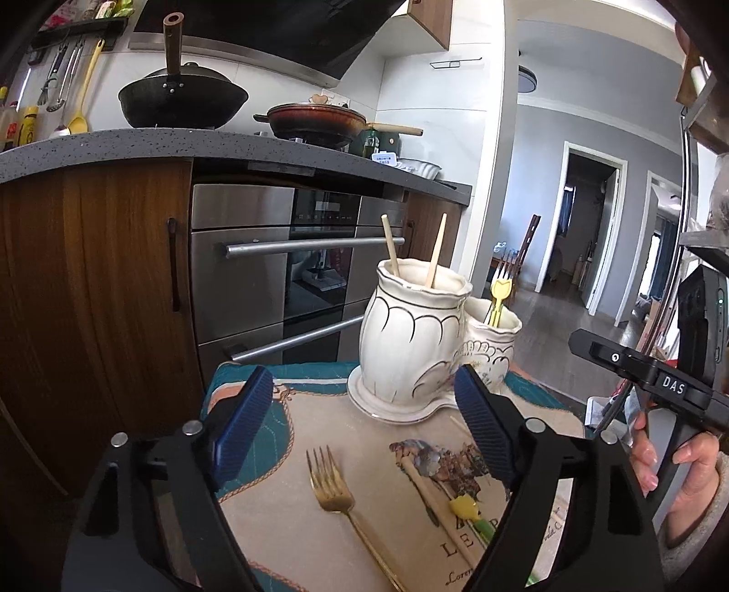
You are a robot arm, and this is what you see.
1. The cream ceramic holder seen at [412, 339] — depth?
approx. 0.218 meters
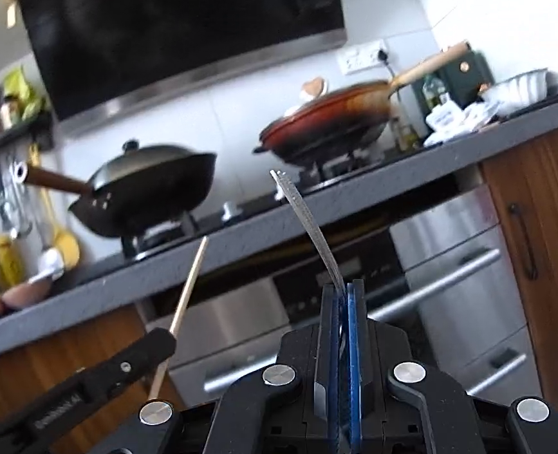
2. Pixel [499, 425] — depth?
approx. 0.068 meters
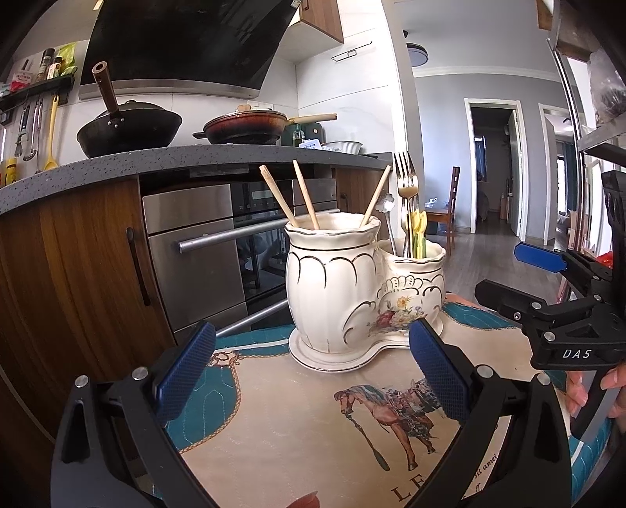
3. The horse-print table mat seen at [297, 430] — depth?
approx. 0.165 meters
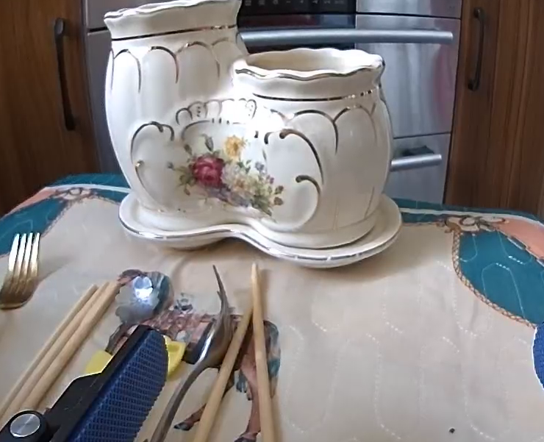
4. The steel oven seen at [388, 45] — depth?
approx. 0.667 meters
